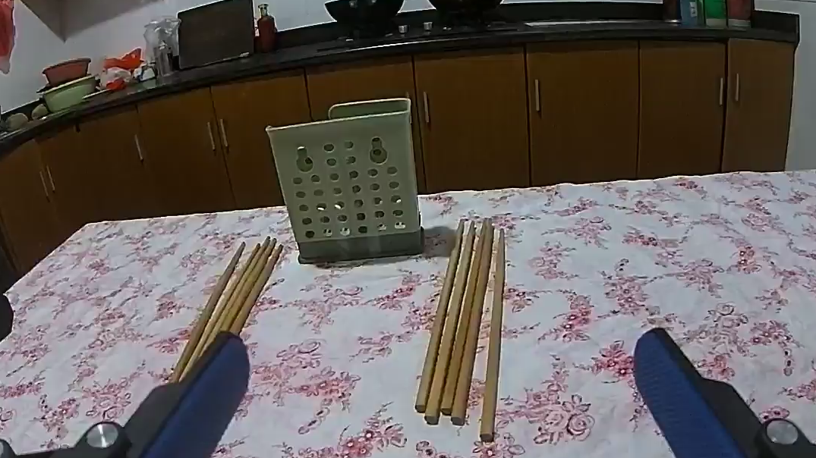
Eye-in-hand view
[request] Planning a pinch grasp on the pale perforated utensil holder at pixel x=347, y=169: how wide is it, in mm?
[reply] ~129 mm
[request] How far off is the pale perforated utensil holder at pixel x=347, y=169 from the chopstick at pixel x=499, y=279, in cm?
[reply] ~16.9 cm
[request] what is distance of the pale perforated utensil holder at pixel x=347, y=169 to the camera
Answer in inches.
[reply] ~16.7 in
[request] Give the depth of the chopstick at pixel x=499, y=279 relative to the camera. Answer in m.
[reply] ~0.401 m
